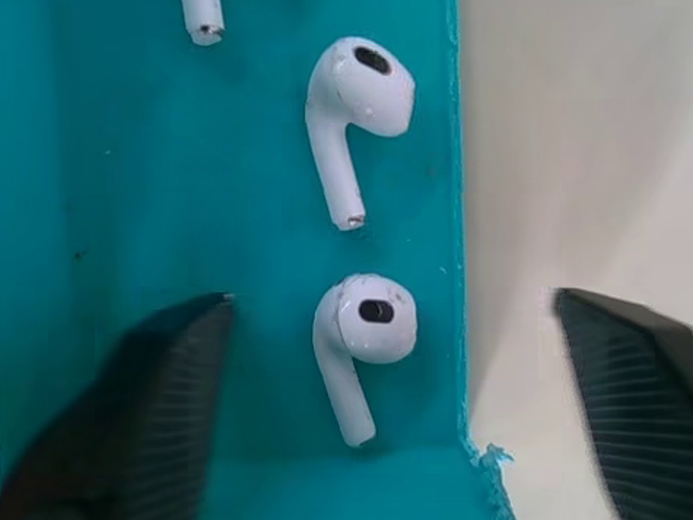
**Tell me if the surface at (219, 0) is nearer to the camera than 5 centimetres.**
no

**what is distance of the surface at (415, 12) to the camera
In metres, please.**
~0.108 metres

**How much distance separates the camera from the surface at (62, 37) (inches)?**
~4.1 inches

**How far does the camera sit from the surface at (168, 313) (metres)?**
~0.088 metres

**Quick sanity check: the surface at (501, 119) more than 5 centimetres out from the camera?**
yes

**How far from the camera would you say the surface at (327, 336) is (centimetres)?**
~10.6 centimetres

